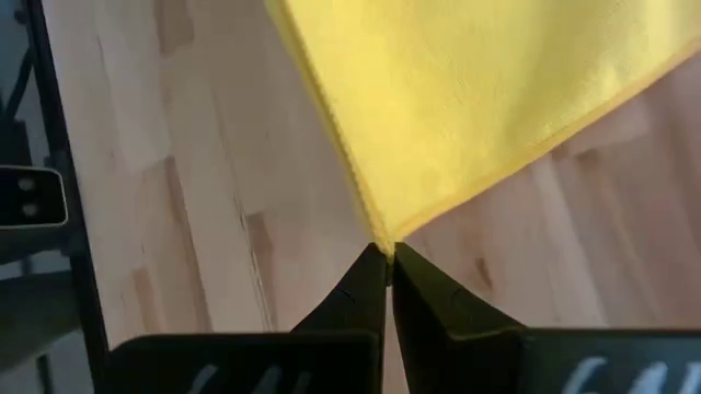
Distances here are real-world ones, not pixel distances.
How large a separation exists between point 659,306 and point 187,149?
27.8 centimetres

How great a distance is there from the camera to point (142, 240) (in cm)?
24.9

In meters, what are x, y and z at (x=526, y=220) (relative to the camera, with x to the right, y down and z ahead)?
(0.086, 0.011, 0.178)

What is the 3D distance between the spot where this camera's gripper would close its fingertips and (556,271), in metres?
0.111

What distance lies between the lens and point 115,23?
0.261 metres

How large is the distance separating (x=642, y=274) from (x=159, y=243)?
0.282m

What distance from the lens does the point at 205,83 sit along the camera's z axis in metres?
0.236

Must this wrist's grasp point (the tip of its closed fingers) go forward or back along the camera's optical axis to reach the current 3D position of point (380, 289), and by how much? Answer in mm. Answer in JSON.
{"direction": "back", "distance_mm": 35}

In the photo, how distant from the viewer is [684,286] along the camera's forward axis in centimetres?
15.9

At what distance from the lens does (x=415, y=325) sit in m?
0.074

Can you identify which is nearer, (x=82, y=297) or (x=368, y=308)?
(x=368, y=308)

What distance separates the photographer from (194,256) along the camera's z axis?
0.774 ft

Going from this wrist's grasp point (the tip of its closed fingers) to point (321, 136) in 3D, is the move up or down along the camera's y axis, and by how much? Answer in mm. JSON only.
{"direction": "up", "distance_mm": 56}

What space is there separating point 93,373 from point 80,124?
189mm

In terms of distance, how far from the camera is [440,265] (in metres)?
0.190

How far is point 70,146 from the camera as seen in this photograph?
0.272 metres

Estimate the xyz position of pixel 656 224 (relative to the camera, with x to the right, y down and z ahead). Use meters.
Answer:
(0.139, 0.012, 0.162)

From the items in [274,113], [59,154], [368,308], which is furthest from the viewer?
[59,154]

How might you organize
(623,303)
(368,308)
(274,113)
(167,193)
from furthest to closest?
(167,193)
(274,113)
(623,303)
(368,308)

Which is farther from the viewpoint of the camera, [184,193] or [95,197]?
[95,197]

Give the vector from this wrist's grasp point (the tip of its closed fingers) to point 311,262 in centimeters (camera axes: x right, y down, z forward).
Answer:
(-3.7, 2.0, 10.3)

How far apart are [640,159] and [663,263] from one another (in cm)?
4.9

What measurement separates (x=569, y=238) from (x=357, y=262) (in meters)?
0.133

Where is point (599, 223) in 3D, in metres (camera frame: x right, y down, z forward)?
(0.117, 0.012, 0.169)

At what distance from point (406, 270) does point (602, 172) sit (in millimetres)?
140

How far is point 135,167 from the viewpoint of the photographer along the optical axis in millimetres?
252

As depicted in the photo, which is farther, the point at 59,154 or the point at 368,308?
the point at 59,154
